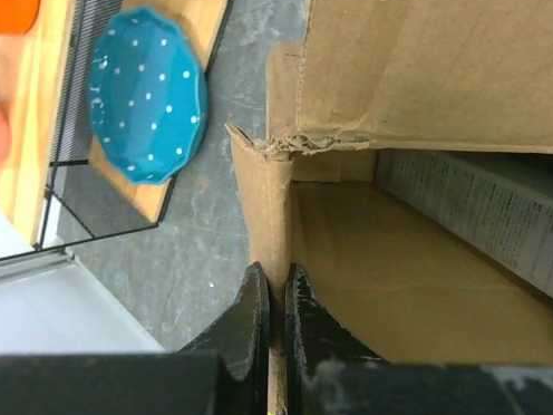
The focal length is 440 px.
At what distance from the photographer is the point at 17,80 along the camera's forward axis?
404 mm

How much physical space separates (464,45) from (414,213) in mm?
197

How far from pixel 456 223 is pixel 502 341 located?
7.7 centimetres

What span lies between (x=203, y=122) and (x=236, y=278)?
183 millimetres

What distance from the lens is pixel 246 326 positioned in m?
0.09

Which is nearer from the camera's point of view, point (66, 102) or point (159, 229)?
point (66, 102)

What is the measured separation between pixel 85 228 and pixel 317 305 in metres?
0.62

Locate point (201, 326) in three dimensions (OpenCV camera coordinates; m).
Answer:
(-0.098, 0.155, 0.568)

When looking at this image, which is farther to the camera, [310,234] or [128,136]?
[128,136]

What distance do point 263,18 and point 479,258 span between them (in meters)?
0.32

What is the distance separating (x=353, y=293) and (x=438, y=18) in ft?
0.46

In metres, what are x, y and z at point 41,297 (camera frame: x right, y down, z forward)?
(-0.382, 0.147, 0.712)

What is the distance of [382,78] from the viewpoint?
89 millimetres

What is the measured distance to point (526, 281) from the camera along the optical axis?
0.21 meters

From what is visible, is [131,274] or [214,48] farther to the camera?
[131,274]

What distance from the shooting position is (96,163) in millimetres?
616

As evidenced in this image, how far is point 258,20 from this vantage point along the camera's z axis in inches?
17.29

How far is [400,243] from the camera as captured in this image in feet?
0.78

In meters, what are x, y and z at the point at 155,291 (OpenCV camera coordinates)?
(-0.169, 0.118, 0.613)

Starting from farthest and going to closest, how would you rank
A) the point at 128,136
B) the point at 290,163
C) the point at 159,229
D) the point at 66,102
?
1. the point at 159,229
2. the point at 128,136
3. the point at 66,102
4. the point at 290,163

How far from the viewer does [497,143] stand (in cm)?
10.1

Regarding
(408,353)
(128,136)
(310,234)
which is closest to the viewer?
(408,353)

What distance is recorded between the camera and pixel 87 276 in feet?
2.43
